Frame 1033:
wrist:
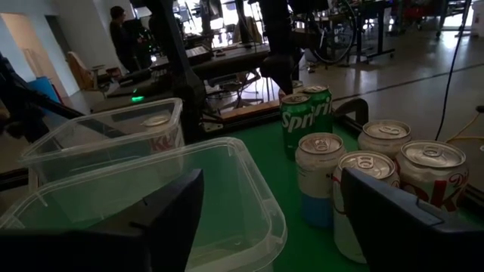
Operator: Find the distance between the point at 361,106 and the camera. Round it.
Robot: Approx. 2 ft
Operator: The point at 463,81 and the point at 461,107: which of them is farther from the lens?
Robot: The point at 463,81
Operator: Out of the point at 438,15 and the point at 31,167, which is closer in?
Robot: The point at 31,167
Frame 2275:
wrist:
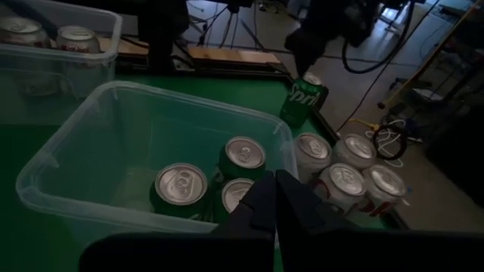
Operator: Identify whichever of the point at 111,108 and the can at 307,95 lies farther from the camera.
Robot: The can at 307,95
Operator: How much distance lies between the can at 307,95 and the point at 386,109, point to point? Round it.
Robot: Approx. 8 ft
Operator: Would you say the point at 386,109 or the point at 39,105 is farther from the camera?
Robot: The point at 386,109
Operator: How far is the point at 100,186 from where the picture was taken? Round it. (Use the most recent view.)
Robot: Approx. 1 ft
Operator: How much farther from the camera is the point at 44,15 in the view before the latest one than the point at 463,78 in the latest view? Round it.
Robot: 6 ft
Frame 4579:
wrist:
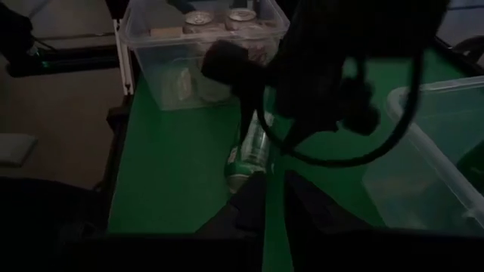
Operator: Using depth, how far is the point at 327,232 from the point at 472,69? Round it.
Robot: Approx. 2 ft
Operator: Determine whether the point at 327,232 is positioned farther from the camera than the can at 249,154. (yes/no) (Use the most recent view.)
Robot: No
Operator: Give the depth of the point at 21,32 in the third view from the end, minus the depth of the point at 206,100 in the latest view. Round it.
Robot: 11 ft
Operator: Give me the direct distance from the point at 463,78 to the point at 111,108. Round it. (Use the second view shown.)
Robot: Approx. 11 ft
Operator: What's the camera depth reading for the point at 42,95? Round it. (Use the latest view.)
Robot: Approx. 5 ft
